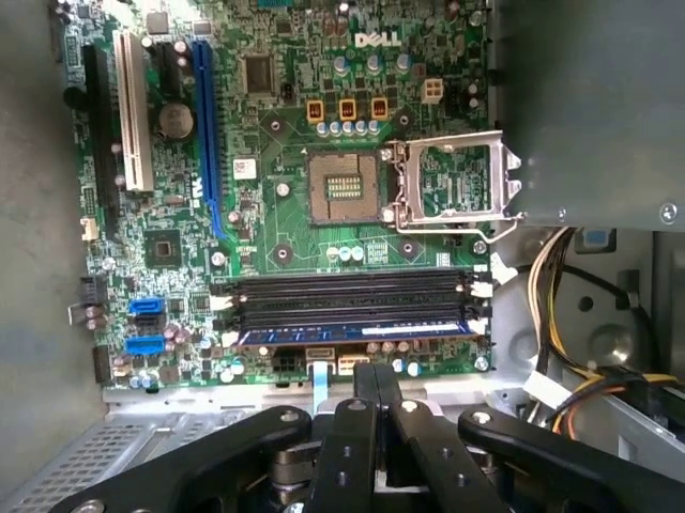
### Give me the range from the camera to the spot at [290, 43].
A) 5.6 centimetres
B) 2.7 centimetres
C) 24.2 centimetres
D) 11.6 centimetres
C) 24.2 centimetres

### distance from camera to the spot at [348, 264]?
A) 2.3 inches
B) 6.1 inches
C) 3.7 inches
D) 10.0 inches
D) 10.0 inches

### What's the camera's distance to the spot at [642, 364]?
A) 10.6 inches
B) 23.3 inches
A) 10.6 inches

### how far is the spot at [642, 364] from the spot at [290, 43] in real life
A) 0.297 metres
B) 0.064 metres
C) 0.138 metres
A) 0.297 metres

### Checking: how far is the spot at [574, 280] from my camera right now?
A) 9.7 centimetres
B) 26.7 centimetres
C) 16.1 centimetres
B) 26.7 centimetres

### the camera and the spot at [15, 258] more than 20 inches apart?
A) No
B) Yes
A) No

